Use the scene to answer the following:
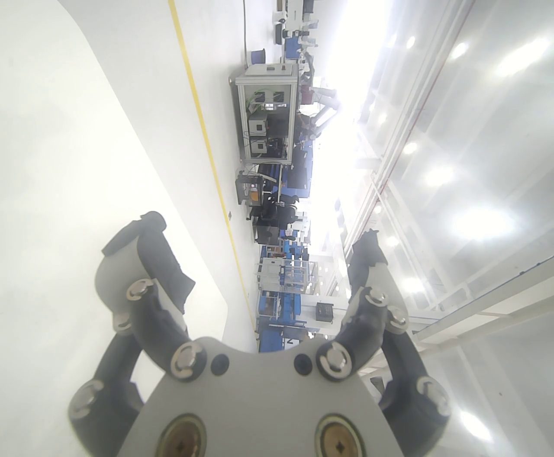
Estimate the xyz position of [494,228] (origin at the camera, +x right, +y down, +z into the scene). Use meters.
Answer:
(4.096, 0.028, 3.462)

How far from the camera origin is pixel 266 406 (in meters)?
0.049

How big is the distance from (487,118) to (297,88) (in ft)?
12.034

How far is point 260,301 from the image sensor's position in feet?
18.501

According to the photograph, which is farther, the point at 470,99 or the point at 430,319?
the point at 430,319

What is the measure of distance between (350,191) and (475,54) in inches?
147.48

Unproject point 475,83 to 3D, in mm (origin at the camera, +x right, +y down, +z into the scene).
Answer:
(3951, -2718, 3650)

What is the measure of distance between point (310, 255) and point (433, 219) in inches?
134.42

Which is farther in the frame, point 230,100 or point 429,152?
point 429,152

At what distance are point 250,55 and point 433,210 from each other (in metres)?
5.067

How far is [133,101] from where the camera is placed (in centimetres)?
111.4

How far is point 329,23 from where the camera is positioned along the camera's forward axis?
13.627 ft

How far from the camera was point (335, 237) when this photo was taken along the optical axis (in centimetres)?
665.3

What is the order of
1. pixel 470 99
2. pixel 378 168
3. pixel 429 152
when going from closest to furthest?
1. pixel 470 99
2. pixel 429 152
3. pixel 378 168

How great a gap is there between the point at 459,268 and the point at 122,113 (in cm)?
585.6

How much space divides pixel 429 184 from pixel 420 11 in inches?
145.60

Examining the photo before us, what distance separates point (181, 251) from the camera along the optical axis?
0.484 meters

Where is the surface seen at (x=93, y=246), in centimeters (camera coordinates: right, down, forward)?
(-23.3, 2.7, 26.0)

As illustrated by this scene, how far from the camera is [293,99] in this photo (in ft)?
8.864

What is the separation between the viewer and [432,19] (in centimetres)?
405.9

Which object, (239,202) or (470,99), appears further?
(470,99)

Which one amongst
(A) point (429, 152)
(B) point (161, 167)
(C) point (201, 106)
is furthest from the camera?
(A) point (429, 152)

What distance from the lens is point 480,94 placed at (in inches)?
140.93
